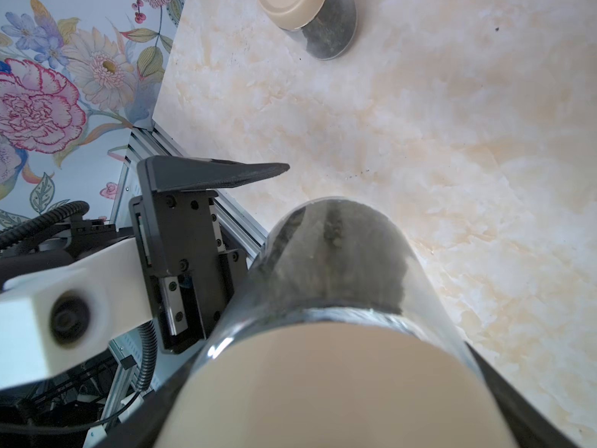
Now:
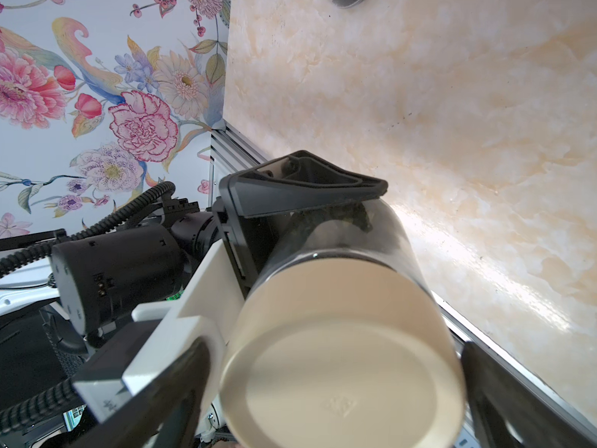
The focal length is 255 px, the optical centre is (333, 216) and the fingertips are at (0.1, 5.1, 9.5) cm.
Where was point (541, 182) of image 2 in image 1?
[465, 250]
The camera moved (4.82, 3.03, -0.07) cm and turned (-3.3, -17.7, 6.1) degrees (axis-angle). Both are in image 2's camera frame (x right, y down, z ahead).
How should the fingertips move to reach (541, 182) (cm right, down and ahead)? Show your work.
Same point in image 1: (465, 250)
Lens distortion: small
With the camera's turn undone = (465, 250) rotated by (3.3, 17.7, -6.1) degrees = (590, 219)
Disparity in x = 590 - 541 = 49 px
Pixels from centre = 590 - 333 = 257 px
Depth = (focal length × move right - pixels from centre × move ahead) / disparity = (255 × 4.82 - 257 × (-0.07)) / 49 = (1229.1 - (-17.99)) / 49 = 1247.09 / 49 = 25.5 cm
Right of the camera ≈ 20.8 cm
Down from the camera ≈ -3.1 cm
Offset = (right, down, depth) - fingertips = (20.8, -3.1, 25.5) - (0.1, 5.1, 9.5) = (20.7, -8.2, 16.0) cm
Would closing now pinch that exact spot? no
